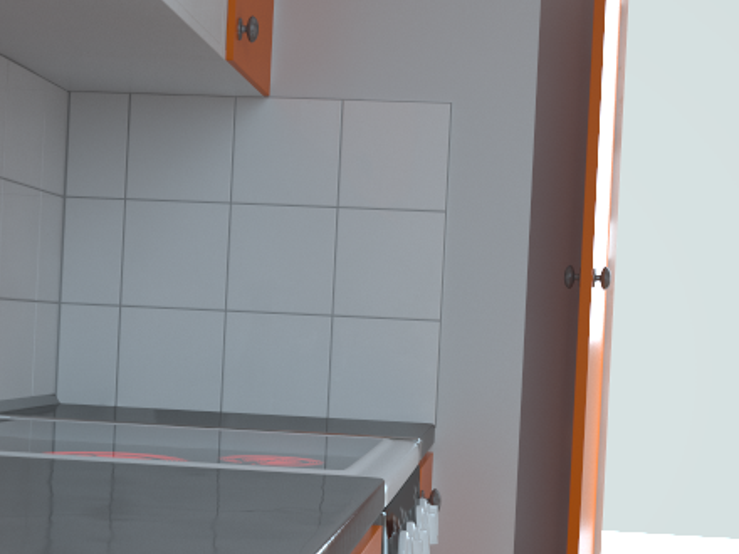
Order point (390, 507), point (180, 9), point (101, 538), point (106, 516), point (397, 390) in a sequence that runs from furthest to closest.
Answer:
point (397, 390) > point (180, 9) > point (390, 507) > point (106, 516) > point (101, 538)

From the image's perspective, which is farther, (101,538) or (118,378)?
(118,378)

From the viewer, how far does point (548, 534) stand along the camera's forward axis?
11.2 ft

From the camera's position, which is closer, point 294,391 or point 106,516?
point 106,516

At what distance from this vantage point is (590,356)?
259 centimetres

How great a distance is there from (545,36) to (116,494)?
7.80 feet

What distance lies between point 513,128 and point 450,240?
8.6 inches

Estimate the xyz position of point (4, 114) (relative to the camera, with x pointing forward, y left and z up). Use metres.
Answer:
(2.31, 0.56, 0.25)

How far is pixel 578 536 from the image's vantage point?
2.50 metres

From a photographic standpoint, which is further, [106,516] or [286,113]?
[286,113]

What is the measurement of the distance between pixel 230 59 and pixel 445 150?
18.5 inches

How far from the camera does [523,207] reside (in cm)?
254

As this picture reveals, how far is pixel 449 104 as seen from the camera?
8.39ft

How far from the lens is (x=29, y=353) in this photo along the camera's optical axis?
2.46 meters

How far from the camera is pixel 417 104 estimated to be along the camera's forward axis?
101 inches

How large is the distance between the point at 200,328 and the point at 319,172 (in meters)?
0.34

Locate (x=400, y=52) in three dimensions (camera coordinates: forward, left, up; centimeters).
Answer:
(258, -5, 38)

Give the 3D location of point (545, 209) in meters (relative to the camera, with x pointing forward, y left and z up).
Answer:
(3.45, -0.41, 0.16)

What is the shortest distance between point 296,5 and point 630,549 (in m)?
13.1

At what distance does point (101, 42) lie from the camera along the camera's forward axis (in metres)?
2.16

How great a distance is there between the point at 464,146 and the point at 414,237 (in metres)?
0.18

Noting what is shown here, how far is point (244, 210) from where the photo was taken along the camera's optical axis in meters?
2.59

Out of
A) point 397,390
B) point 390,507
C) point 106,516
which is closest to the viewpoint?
point 106,516
